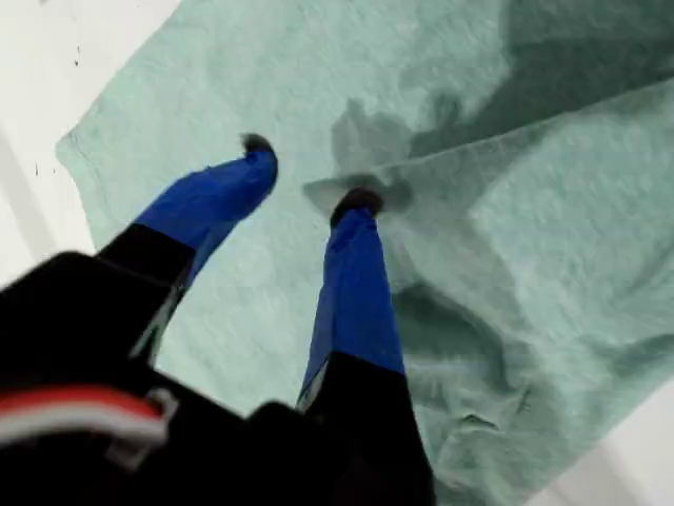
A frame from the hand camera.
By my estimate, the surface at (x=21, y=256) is 14 in from the camera.
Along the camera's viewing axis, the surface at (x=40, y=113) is 12 in out.
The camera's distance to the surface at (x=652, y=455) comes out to 7 in.
